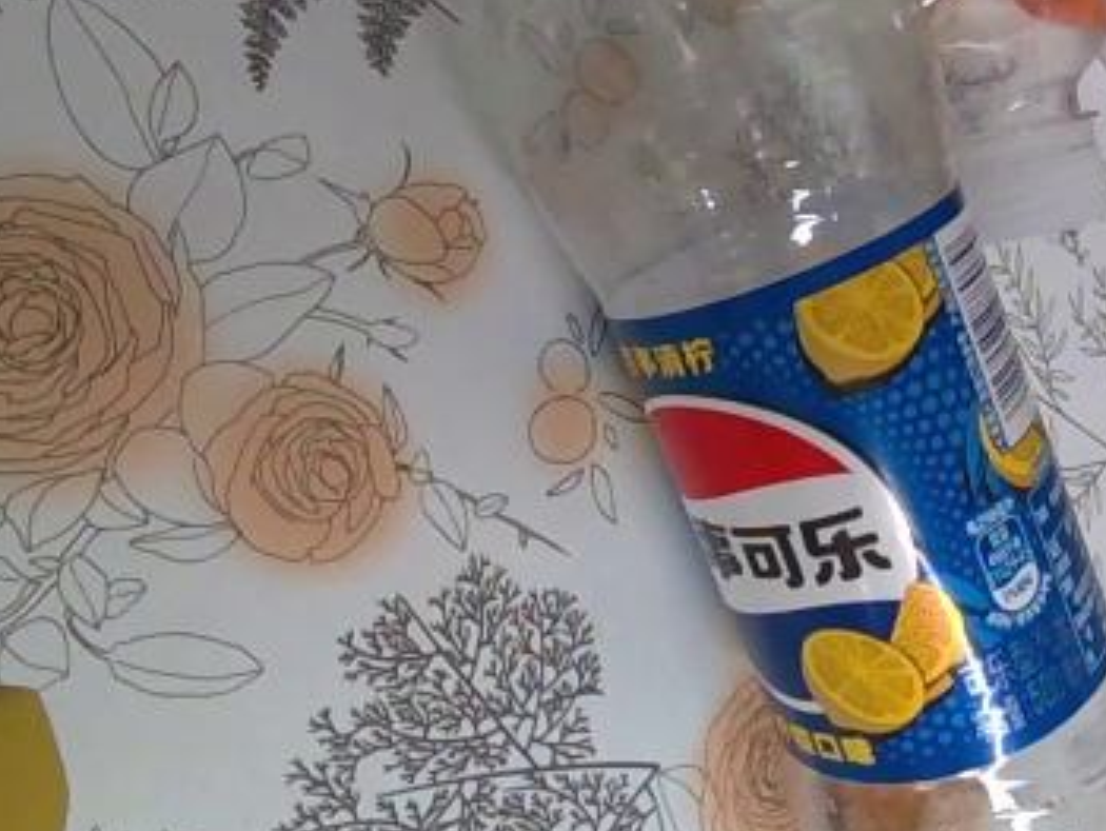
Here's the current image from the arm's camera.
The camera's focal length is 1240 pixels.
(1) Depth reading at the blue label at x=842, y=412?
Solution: 16.4 cm or so.
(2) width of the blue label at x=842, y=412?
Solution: Around 5.2 cm, I'd say.
